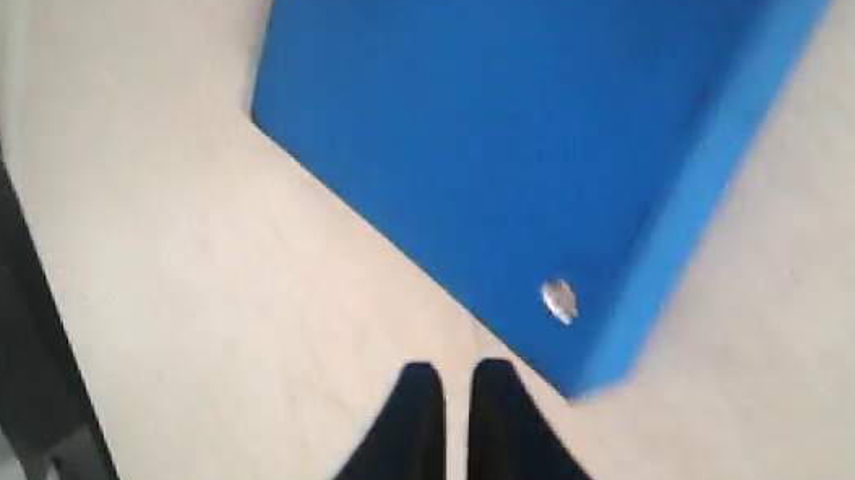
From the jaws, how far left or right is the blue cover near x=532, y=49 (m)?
right 0.018 m
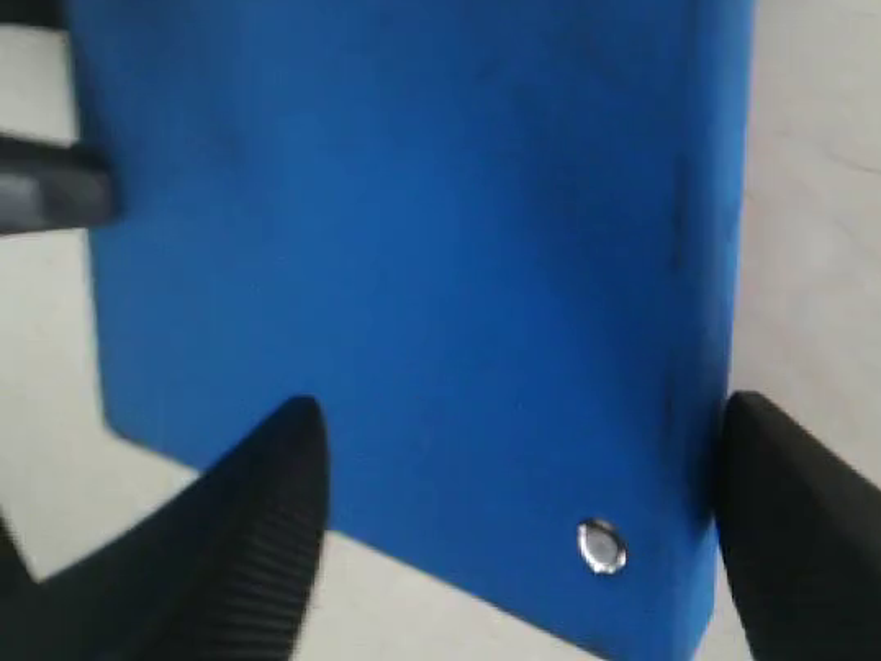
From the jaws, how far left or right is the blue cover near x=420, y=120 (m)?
left 0.015 m
